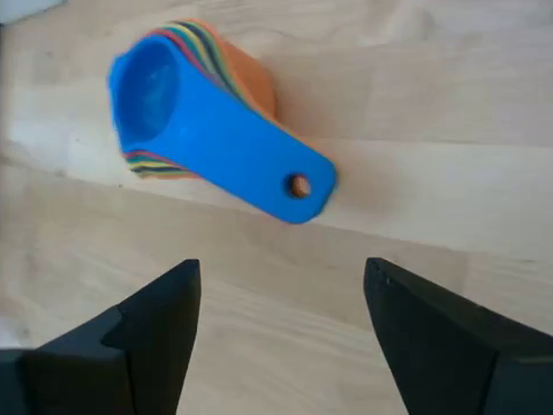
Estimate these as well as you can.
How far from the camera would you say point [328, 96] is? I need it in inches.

Point [328, 96] sits about 8 in away.

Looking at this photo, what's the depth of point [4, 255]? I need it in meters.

About 0.43 m from the camera.

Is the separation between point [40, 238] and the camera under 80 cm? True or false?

True

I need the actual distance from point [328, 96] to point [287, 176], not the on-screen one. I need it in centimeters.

8 cm

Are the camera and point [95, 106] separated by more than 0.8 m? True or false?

False

